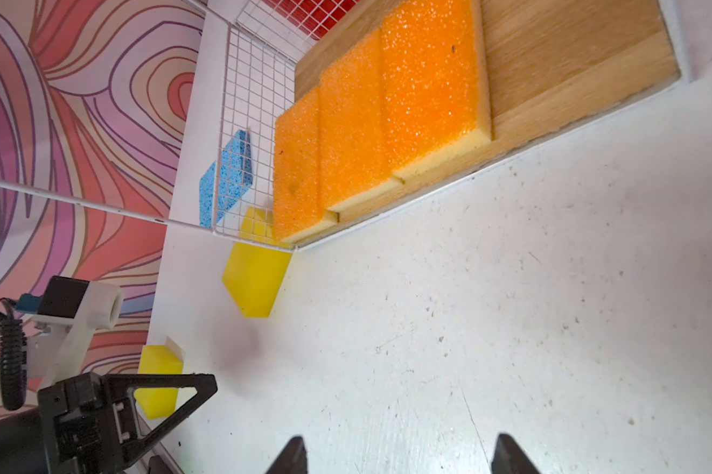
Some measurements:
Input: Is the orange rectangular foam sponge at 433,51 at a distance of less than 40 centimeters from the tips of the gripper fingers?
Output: Yes
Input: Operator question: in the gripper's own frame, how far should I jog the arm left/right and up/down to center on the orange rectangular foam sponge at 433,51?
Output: Right by 2.8 centimeters / up by 8.9 centimeters
